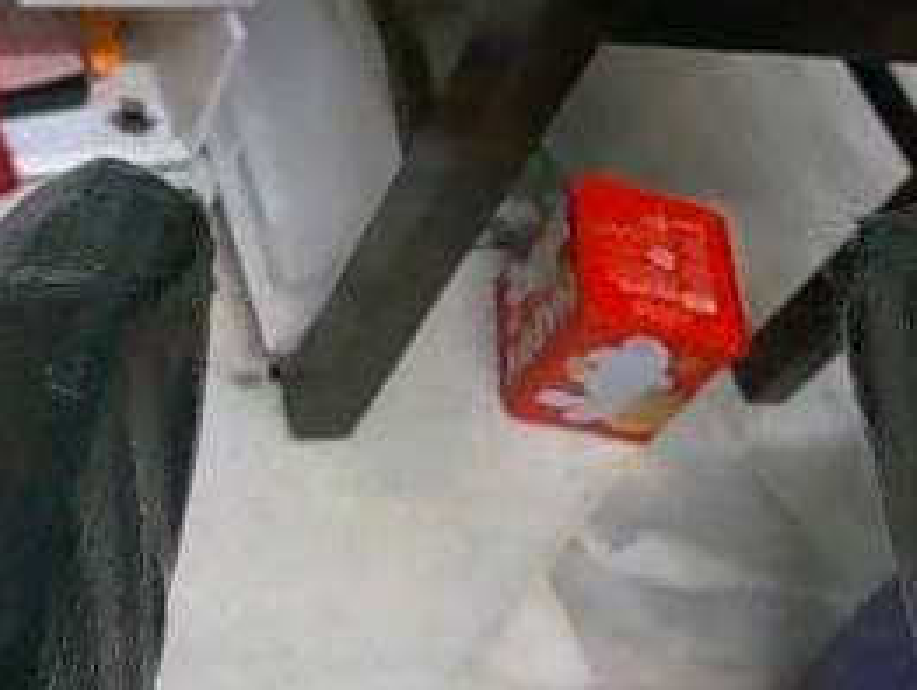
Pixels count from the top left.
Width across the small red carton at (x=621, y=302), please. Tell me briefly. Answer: Roughly 16.6 cm.
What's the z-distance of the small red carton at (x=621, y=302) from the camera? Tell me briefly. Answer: It's about 87.1 cm away.
